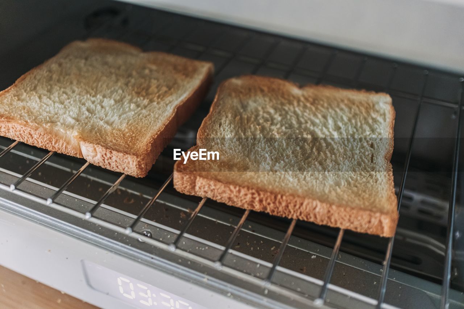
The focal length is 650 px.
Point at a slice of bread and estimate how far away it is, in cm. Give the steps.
Pixel: (298, 153)
Endpoints: (197, 137), (390, 170)
Size in the image = sqrt((390 - 197)^2 + (170 - 137)^2) = 196 px
True size ≈ 11.3 cm
Distance from the camera = focal length * true size / size in the image = 650 * 11.3 / 196 = 37.5 cm
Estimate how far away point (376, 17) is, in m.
0.37
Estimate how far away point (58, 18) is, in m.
0.47
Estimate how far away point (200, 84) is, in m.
0.43
